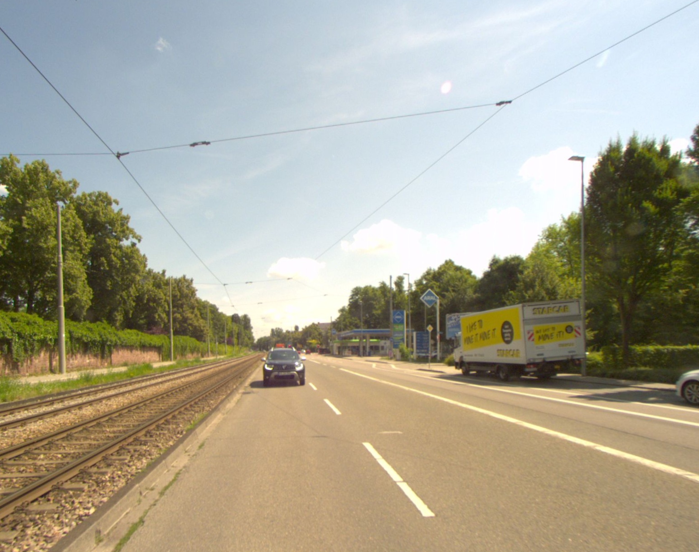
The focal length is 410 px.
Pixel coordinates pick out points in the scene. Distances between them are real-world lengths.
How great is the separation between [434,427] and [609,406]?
21.5ft

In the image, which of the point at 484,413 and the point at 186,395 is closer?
the point at 484,413

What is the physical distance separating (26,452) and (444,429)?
7.57 metres

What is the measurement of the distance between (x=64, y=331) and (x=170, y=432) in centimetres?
1969

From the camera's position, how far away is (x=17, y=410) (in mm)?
10533

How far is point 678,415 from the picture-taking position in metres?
10.7

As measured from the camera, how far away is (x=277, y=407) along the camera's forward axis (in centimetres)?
1136

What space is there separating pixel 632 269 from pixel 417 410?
13.5 m

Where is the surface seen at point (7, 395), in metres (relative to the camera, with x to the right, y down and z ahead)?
(-10.65, 3.58, 11.03)

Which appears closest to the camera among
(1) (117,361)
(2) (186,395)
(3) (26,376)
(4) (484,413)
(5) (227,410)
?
(4) (484,413)

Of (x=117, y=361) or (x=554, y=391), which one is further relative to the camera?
(x=117, y=361)

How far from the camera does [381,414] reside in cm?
1027

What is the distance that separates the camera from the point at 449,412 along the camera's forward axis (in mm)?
10273

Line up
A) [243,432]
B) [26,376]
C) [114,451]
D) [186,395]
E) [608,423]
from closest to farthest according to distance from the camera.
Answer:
[114,451], [243,432], [608,423], [186,395], [26,376]

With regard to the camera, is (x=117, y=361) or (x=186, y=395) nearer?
(x=186, y=395)

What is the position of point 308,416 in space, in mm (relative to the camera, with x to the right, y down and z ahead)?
(-1071, 3566, 10069)

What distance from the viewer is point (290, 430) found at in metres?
8.17

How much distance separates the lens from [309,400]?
13.0m

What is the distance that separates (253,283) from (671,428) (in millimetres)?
20885

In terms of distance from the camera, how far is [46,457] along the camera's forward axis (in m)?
5.83

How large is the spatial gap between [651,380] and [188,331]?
6778cm

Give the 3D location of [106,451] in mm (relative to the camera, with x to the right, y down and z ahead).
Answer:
(-4203, 2972, 6197)

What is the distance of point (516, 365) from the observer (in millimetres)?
18948
